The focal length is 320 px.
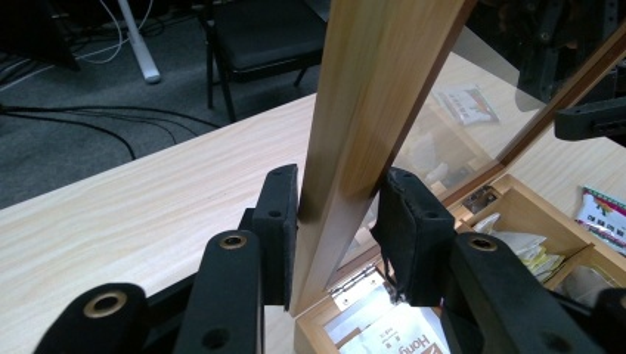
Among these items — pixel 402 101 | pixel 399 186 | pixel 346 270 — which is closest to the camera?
pixel 402 101

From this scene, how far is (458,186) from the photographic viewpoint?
0.253m

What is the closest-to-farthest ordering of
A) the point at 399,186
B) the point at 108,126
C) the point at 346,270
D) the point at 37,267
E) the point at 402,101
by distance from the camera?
the point at 402,101
the point at 399,186
the point at 346,270
the point at 37,267
the point at 108,126

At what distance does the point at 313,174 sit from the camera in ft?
0.295

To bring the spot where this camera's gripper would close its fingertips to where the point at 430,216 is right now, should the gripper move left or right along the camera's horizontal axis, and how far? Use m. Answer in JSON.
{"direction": "right", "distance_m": 0.018}

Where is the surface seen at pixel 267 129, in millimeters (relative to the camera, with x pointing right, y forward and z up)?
(-59, 418, 63)

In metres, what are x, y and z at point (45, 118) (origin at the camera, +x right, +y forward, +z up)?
(-1.095, 1.297, 0.239)

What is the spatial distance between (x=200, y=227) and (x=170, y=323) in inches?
10.61

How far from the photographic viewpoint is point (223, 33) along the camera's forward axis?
0.998m

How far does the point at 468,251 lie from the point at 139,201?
0.344 metres

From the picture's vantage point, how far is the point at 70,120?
1.303 meters

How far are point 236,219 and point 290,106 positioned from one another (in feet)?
0.635

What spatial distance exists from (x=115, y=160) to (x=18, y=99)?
24.37 inches

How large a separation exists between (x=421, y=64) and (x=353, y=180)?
0.111 feet

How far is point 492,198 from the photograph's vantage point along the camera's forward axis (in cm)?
26.9

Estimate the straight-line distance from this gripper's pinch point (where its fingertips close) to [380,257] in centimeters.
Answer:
12.7

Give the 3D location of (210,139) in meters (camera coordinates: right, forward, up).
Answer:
(-0.128, 0.400, 0.047)

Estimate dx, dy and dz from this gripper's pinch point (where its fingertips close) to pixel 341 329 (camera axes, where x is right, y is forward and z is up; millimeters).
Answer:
(8, 88, -89)

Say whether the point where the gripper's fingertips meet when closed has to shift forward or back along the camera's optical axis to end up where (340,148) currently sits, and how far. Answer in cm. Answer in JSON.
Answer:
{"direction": "back", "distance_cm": 4.0}

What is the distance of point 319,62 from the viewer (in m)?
1.030

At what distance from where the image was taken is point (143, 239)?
0.307 metres

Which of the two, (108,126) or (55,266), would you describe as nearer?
(55,266)

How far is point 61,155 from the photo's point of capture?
1.180 m

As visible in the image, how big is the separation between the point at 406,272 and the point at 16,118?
1737mm

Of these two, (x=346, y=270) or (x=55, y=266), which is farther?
(x=55, y=266)

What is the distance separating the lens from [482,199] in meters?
0.266

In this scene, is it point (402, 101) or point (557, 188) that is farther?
point (557, 188)
